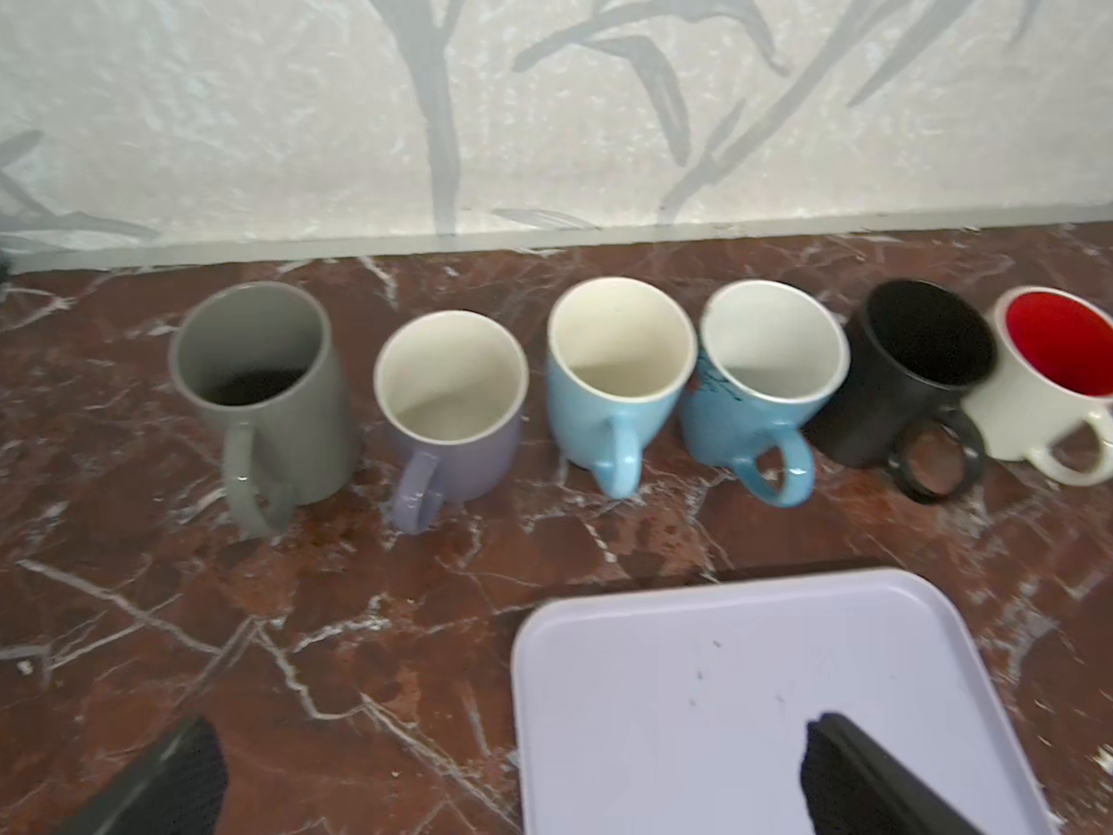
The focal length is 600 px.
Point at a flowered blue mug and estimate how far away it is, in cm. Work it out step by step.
Pixel: (746, 419)
Endpoints: (697, 370), (821, 407)
Apparent size = √((821 - 697)² + (407 - 370)²) = 129 px
Actual size ≈ 6.7 cm
Distance = focal length · actual size / apparent size = 600 · 6.7 / 129 = 31.2 cm
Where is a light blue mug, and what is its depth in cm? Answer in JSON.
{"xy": [607, 401], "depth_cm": 32.1}
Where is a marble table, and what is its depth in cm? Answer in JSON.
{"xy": [76, 661], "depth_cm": 34.0}
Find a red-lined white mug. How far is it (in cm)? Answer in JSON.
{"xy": [1050, 392], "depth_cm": 36.8}
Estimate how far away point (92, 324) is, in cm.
46.0
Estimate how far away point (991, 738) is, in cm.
33.5
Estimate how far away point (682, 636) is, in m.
0.36
